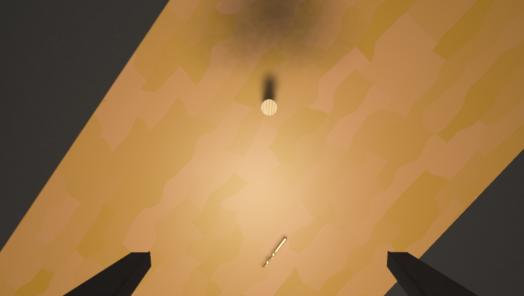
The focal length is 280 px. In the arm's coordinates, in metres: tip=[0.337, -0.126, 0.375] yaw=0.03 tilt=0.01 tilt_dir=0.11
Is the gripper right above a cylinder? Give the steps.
Cylinder: at (269, 107)
Going straight down, the gripper lands at: (264, 144)
Offset right in the picture ~ 0.006 m
Offset up in the picture ~ 0.056 m
Picture right, in the arm's axes = (cos(yaw), sin(yaw)) = (cos(0.03), sin(0.03)) = (1.000, 0.030)
Picture up, in the arm's axes = (-sin(yaw), cos(yaw)) = (-0.030, 1.000)
Move = offset right * picture right + offset up * picture up = 0.006 * (1.000, 0.030) + 0.056 * (-0.030, 1.000) = (0.004, 0.056) m
New position = tip + move = (0.337, -0.126) + (0.004, 0.056) = (0.341, -0.070) m
Distance to move = sqrt(0.004**2 + 0.056**2) = 0.056 m
Lined up (within 0.02 m)? 0.056 >= 0.02, so no
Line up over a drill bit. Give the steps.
Drill bit: at (275, 251)
Going straight down, the gripper lands at: (264, 144)
Offset right in the picture ~ 0.015 m
Offset up in the picture ~ -0.167 m
Picture right, in the arm's axes = (cos(yaw), sin(yaw)) = (cos(0.03), sin(0.03)) = (1.000, 0.030)
Picture up, in the arm's axes = (-sin(yaw), cos(yaw)) = (-0.030, 1.000)
Move = offset right * picture right + offset up * picture up = 0.015 * (1.000, 0.030) + (-0.167) * (-0.030, 1.000) = (0.020, -0.167) m
New position = tip + move = (0.337, -0.126) + (0.020, -0.167) = (0.357, -0.293) m
Distance to move = sqrt(0.020**2 + (-0.167)**2) = 0.168 m
Already lined up (within 0.02 m)? 0.168 >= 0.02, so no
